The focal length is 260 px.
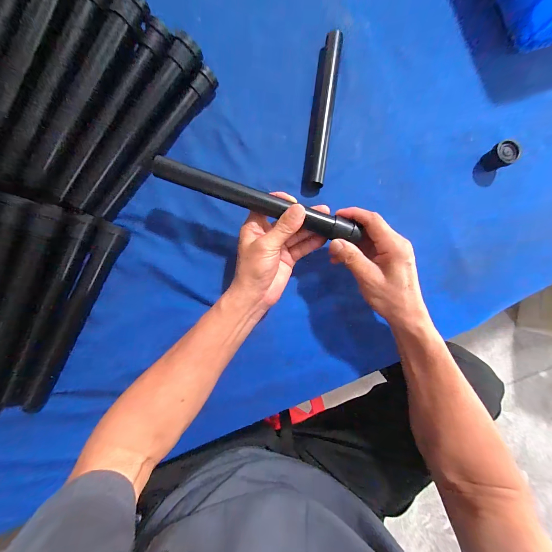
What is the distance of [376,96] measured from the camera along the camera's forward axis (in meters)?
0.369

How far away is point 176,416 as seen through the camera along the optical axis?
28.7 cm

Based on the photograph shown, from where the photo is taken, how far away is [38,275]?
12.36 inches

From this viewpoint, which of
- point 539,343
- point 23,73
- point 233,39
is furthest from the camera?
point 539,343

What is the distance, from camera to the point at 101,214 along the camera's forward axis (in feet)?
1.094

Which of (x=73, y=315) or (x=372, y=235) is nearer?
(x=372, y=235)

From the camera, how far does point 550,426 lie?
1082mm

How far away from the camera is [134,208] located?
35.1 centimetres

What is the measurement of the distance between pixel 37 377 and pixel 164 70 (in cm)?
41.1

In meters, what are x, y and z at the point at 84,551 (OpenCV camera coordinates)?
(-0.137, 0.197, 0.183)

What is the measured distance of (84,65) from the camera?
295mm

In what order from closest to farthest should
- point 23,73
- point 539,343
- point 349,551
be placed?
point 349,551 < point 23,73 < point 539,343

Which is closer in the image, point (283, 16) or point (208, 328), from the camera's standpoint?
point (208, 328)

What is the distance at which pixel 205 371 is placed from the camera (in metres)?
0.296

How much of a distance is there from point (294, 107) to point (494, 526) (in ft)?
1.763

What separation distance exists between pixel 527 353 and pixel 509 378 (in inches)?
5.71

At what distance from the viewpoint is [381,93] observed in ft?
1.207

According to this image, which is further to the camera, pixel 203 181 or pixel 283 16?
pixel 283 16

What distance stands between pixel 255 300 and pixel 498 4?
569mm

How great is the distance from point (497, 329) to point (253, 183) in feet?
4.048

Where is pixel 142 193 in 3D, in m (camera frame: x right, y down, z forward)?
(-0.183, -0.114, 0.354)

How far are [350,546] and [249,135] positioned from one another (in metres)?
0.475

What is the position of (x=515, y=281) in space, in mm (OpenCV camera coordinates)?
(351, 8, 377)
